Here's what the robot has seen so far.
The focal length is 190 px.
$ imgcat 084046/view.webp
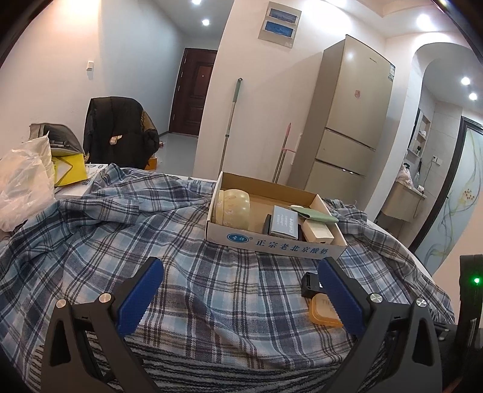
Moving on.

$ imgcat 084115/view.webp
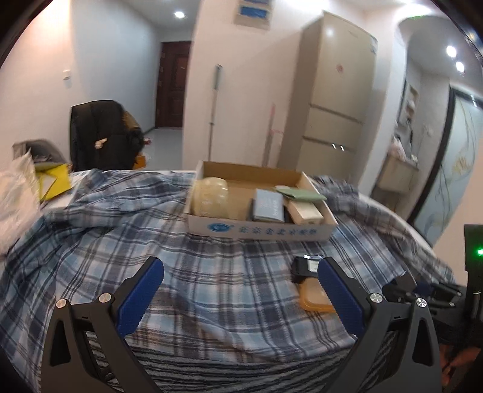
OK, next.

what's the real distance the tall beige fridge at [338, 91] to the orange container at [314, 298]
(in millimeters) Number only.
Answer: 1368
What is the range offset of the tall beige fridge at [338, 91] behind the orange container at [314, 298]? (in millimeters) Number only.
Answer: 824
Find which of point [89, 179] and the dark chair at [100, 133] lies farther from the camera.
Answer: dark chair at [100, 133]
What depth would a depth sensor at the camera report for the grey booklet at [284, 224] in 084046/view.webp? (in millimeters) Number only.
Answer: 300
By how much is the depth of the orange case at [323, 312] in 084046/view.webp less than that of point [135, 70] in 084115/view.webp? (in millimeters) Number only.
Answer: 1964
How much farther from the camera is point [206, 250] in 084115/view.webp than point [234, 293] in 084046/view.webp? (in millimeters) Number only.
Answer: 40
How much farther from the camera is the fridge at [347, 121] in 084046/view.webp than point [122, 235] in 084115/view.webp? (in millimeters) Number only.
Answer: 847
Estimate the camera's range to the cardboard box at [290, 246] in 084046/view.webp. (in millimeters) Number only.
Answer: 271
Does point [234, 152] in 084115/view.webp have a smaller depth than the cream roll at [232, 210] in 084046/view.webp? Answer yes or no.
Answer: No.
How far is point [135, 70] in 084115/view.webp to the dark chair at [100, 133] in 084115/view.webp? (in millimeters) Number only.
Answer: 2245
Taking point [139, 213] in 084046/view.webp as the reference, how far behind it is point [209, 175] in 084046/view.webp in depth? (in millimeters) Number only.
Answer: 1527
